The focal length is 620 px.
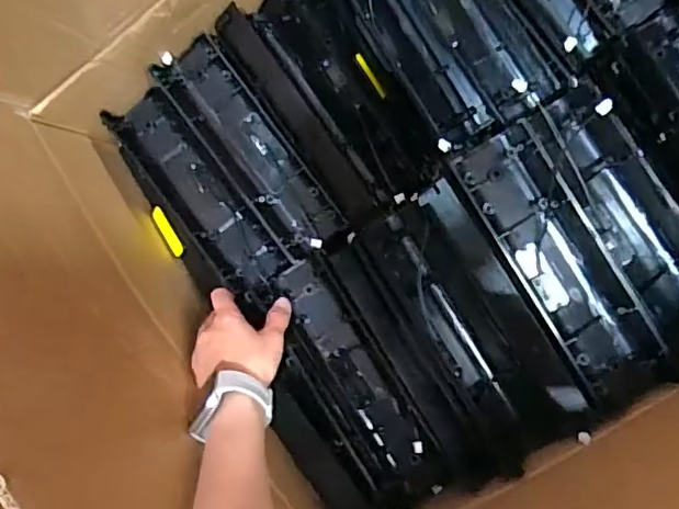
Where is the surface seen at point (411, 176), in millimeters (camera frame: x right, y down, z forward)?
(71, -77, 612)

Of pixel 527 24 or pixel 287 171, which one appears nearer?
pixel 527 24

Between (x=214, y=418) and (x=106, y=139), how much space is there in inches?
14.64

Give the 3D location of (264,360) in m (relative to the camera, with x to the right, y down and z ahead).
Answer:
(-0.062, 0.088, 0.517)

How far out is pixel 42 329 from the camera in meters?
0.419

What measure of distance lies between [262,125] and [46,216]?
235 millimetres

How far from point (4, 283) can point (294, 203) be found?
0.994 ft

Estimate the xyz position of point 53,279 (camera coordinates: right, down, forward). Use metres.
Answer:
(-0.211, 0.018, 0.458)

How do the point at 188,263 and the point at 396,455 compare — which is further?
the point at 188,263

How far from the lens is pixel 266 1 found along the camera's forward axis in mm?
649

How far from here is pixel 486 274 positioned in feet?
1.767

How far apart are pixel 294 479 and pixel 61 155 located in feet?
1.273

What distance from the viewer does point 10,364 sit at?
37.6 centimetres

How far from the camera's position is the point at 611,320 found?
1.740ft

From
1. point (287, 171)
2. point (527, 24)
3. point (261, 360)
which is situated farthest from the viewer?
point (287, 171)

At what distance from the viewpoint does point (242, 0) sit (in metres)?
0.655

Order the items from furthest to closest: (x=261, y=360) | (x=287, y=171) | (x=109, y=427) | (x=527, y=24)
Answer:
(x=287, y=171), (x=527, y=24), (x=261, y=360), (x=109, y=427)

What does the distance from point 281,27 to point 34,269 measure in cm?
36.1

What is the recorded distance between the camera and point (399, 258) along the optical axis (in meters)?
0.577

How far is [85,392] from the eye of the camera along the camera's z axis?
42.8 cm

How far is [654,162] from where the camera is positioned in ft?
1.839

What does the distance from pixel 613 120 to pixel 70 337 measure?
478 mm
